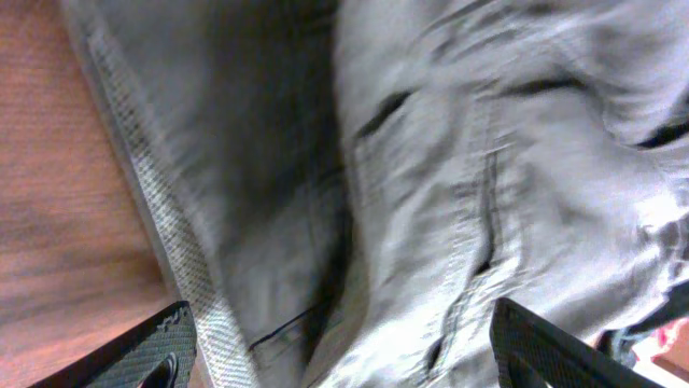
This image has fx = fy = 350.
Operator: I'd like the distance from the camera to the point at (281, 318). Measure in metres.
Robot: 0.126 metres
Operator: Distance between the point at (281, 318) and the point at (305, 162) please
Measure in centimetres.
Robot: 5.8 centimetres
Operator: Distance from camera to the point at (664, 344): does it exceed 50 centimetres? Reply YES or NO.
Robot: YES
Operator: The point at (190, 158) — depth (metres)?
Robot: 0.093 metres
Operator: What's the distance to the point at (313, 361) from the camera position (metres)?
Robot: 0.139 metres
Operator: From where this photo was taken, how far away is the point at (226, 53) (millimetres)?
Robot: 89 millimetres
